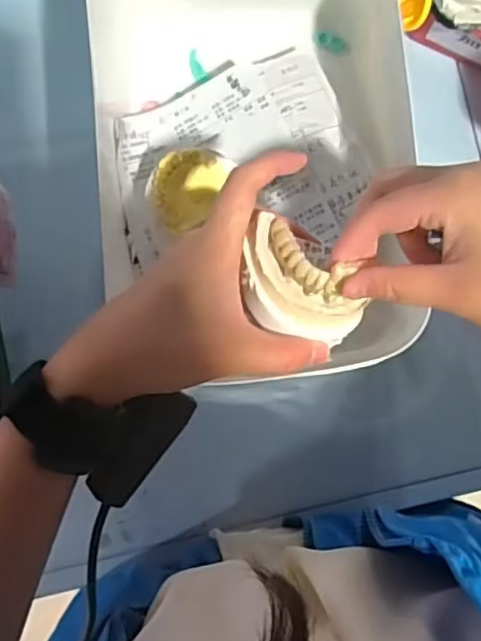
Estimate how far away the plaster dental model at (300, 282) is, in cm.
33.1
